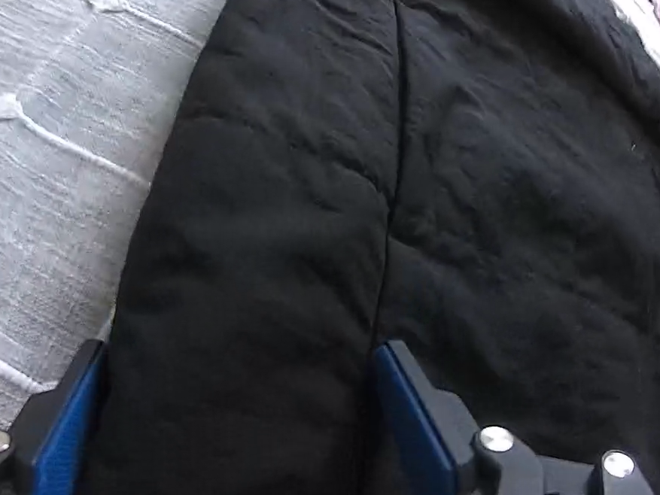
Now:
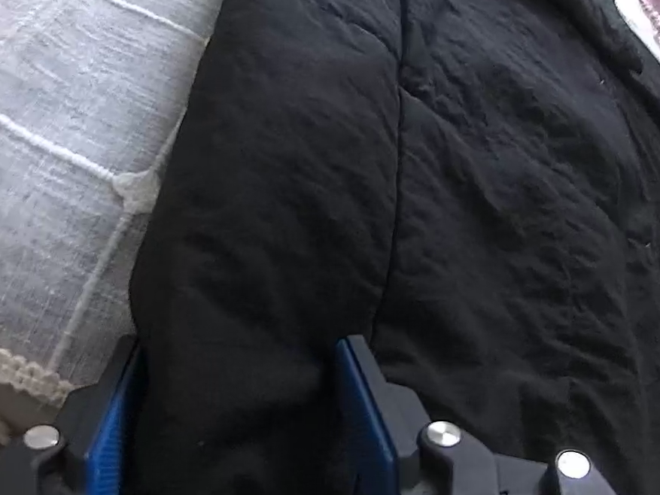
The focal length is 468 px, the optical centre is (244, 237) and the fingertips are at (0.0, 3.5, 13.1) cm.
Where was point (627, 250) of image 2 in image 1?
[653, 361]
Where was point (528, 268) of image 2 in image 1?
[533, 433]
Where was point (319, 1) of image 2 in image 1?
[289, 133]
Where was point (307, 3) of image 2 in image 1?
[270, 141]
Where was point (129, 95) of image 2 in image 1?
[56, 276]
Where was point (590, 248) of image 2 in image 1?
[610, 388]
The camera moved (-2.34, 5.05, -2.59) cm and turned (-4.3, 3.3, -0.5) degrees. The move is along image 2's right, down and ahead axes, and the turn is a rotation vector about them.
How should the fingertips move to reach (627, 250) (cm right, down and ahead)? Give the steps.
In image 1: (653, 361)
Lens distortion: too large to triangulate
Estimated depth ≈ 21.8 cm
Right of the camera ≈ 23.8 cm
Down from the camera ≈ 0.8 cm
From the fingertips = (right, down, depth) - fingertips = (23.8, 0.8, 21.8) - (0.0, 3.5, 13.1) = (23.8, -2.7, 8.7) cm
Between the fingers? no
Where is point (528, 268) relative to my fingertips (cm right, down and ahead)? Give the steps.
In image 1: (533, 433)
Lens distortion: too large to triangulate
Estimated depth ≈ 17.2 cm
Right of the camera ≈ 12.1 cm
Down from the camera ≈ 1.3 cm
From the fingertips = (right, down, depth) - fingertips = (12.1, 1.3, 17.2) - (0.0, 3.5, 13.1) = (12.1, -2.2, 4.1) cm
Between the fingers? no
